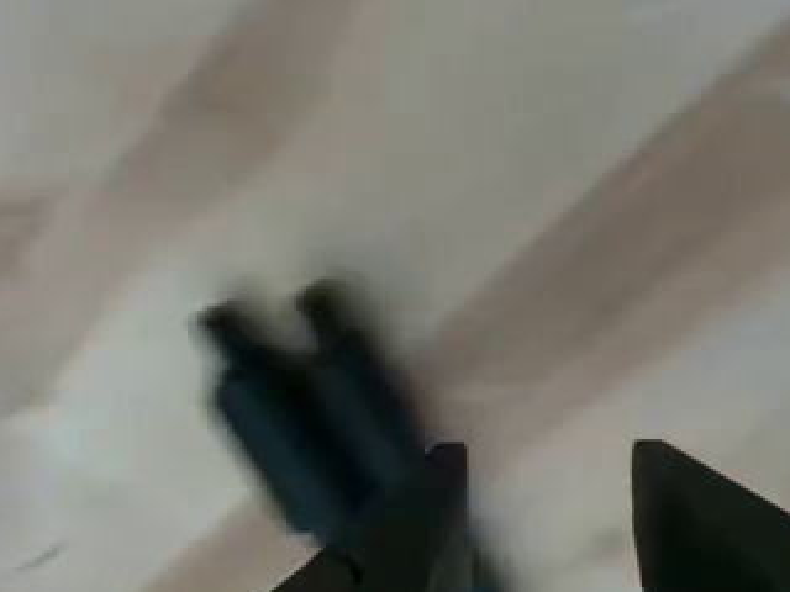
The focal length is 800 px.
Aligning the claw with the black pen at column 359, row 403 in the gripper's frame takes 0.03 m to the left and 0.01 m up.
